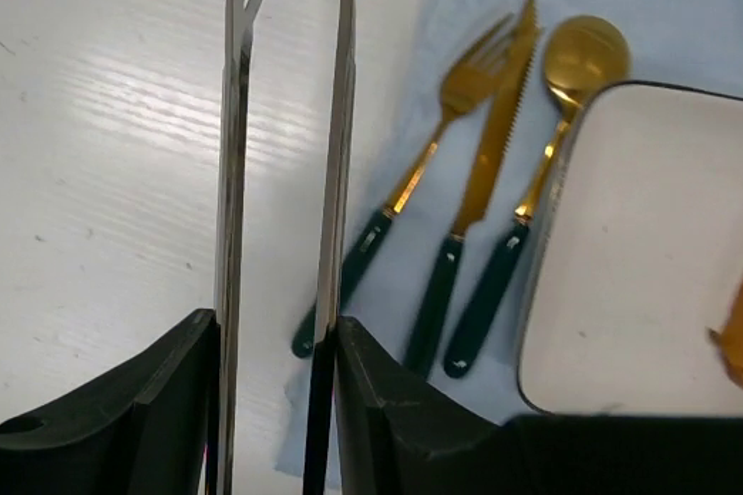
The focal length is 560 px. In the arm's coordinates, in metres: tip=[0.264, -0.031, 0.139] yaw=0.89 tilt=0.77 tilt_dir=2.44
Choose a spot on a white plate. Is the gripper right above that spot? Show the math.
White plate: at (646, 251)
Where the gripper would land: (280, 267)
Error right in the image ≈ 0.170 m
Error up in the image ≈ 0.011 m
Image right, in the arm's axes = (cos(yaw), sin(yaw)) = (cos(0.89), sin(0.89)) = (0.629, 0.777)
Image up, in the arm's axes = (-sin(yaw), cos(yaw)) = (-0.777, 0.629)
Move = error right × image right + error up × image up = 0.170 × (0.629, 0.777) + 0.011 × (-0.777, 0.629) = (0.098, 0.139) m
Goal = tip + move = (0.264, -0.031) + (0.098, 0.139) = (0.362, 0.108) m
Distance to move = √(0.098² + 0.139²) = 0.170 m
Lined up (within 0.02 m)? 0.170 ≥ 0.02, so no
